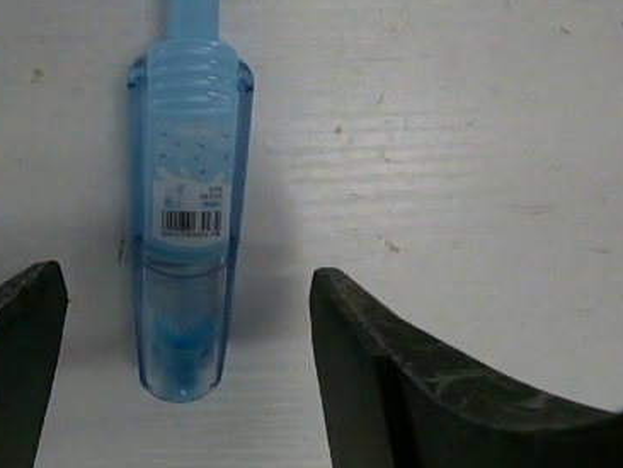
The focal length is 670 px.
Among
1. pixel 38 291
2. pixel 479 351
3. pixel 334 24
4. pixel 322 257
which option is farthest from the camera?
pixel 479 351

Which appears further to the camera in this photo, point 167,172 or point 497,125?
point 497,125

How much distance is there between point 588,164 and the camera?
0.578 ft

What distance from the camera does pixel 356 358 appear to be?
105 mm

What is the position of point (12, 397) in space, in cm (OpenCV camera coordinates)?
(-5.1, 2.8, 11.0)

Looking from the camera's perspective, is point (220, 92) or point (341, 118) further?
point (341, 118)

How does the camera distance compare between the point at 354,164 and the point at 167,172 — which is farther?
the point at 354,164

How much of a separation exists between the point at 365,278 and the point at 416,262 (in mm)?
13

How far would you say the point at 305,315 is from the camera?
0.173 meters

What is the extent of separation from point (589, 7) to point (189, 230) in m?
0.105

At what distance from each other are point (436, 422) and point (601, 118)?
4.97 inches

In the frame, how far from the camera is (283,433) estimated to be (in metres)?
0.185

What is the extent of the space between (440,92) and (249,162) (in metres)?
0.047

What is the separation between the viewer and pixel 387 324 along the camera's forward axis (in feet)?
0.357

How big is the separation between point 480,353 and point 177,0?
0.122 meters

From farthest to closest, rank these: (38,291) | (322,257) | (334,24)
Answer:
(322,257) → (334,24) → (38,291)

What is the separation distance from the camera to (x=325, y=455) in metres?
0.191

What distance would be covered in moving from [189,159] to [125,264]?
0.115 ft

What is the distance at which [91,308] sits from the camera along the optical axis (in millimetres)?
158

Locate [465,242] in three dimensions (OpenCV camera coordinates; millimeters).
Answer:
(38, 2, 176)

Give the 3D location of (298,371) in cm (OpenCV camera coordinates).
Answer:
(-0.4, 3.6, 17.9)

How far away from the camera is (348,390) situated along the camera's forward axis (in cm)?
11.2

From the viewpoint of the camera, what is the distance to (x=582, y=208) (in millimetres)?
181
